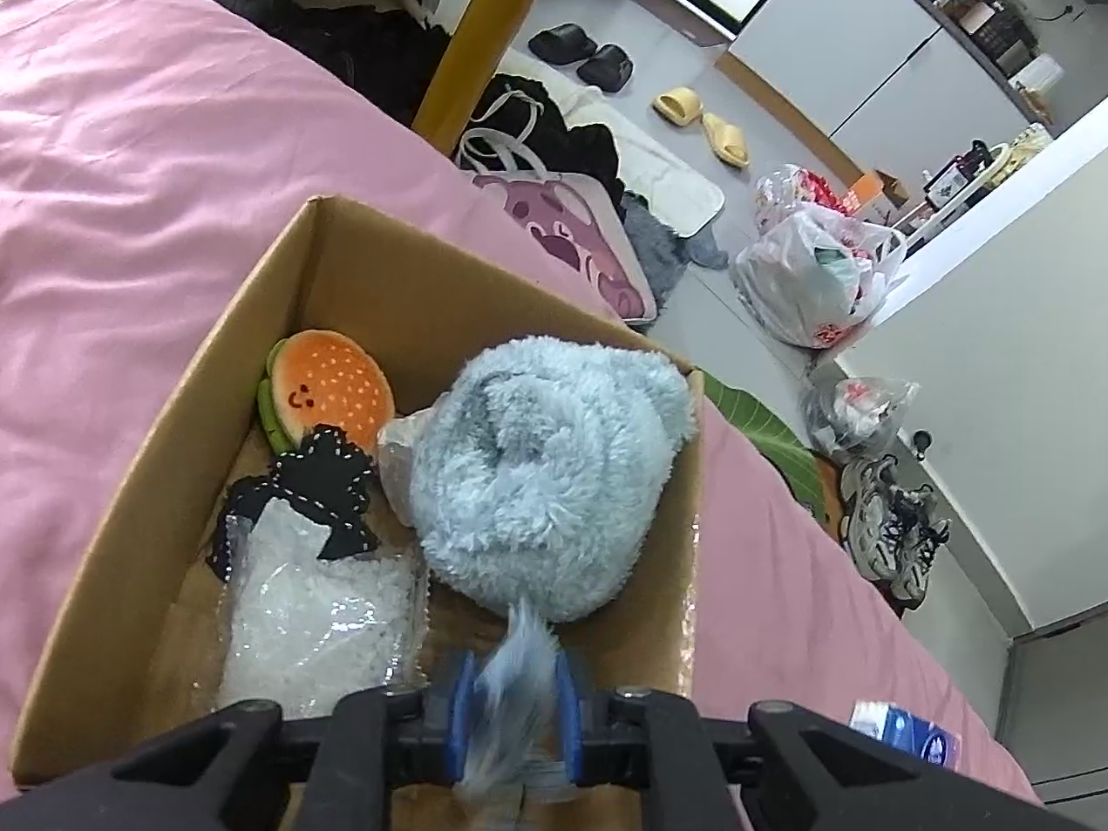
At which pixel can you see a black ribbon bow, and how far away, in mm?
(318, 493), 212 mm
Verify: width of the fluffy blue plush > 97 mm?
no
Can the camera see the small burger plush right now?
yes
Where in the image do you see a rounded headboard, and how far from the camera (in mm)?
I don't see any rounded headboard in this image.
